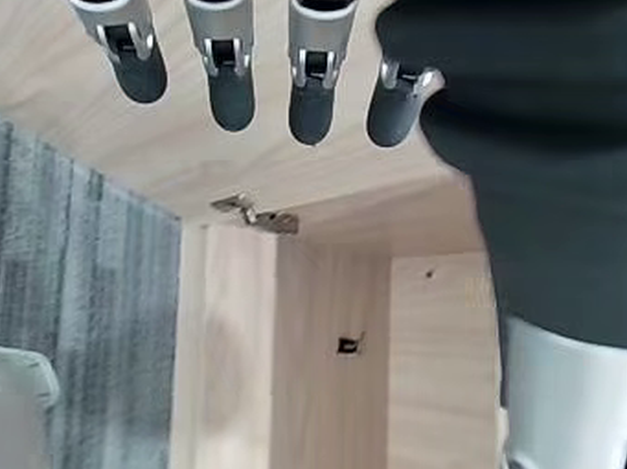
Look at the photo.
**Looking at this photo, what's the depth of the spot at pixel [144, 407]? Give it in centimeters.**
68.5cm from the camera.

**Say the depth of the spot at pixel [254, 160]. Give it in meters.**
It's 0.533m away.

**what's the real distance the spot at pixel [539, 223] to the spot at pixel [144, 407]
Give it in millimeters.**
I get 693mm.

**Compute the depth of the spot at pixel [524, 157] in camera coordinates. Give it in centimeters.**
6.5cm from the camera.

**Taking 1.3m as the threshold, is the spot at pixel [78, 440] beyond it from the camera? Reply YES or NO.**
NO

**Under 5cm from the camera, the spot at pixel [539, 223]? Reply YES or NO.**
NO

